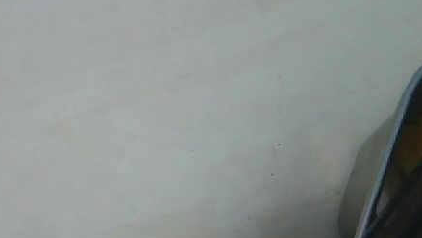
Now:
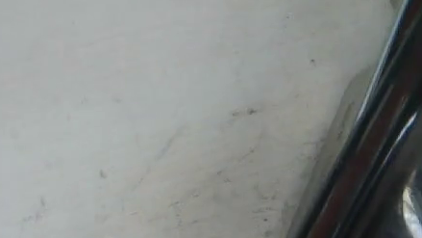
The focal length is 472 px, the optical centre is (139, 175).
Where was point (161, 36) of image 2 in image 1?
out of view
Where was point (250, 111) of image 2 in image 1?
out of view
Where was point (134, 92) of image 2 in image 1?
out of view
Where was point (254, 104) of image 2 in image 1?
out of view
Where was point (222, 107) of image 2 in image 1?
out of view
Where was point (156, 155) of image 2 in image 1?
out of view
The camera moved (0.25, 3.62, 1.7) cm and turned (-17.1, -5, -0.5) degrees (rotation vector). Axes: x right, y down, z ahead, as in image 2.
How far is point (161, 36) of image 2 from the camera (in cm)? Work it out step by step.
In image 1: out of view, so can't triangulate
Estimated depth ≈ 19.5 cm
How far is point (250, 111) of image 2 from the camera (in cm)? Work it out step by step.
In image 1: out of view, so can't triangulate
Estimated depth ≈ 19.4 cm
